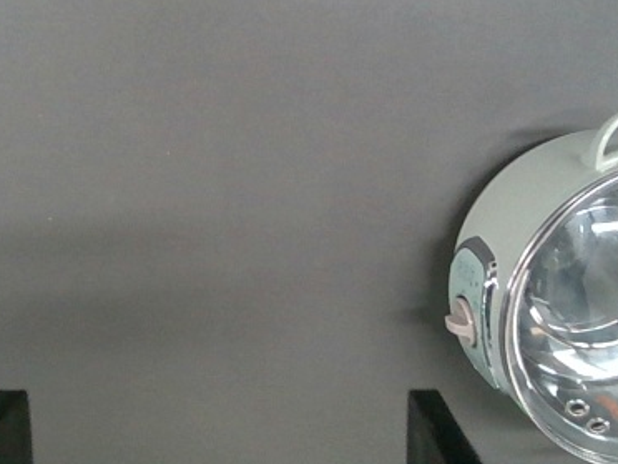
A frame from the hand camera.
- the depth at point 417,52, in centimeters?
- It's roughly 54.4 cm from the lens.
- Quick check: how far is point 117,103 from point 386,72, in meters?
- They're about 0.232 m apart.
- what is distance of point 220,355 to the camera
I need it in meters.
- Looks like 0.609 m.
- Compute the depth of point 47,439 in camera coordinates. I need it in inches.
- Roughly 24.4 in.
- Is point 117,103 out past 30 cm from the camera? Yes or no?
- yes
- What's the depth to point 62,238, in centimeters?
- 56.5 cm, roughly.
